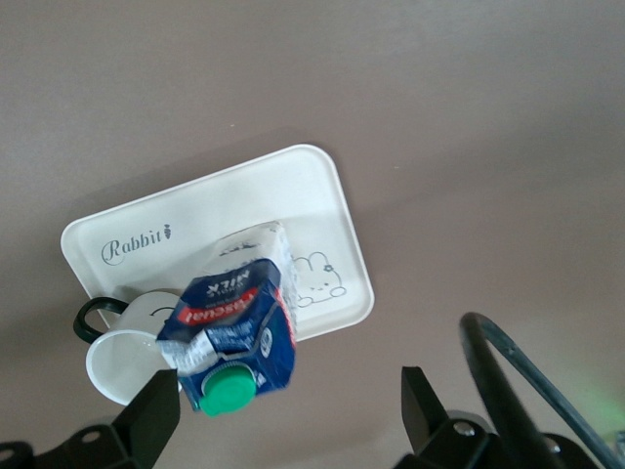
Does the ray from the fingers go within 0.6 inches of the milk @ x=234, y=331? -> no
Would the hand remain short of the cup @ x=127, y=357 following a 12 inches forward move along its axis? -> no
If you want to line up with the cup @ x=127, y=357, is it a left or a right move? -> left
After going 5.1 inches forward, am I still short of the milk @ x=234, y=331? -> no
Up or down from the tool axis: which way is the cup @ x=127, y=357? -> down
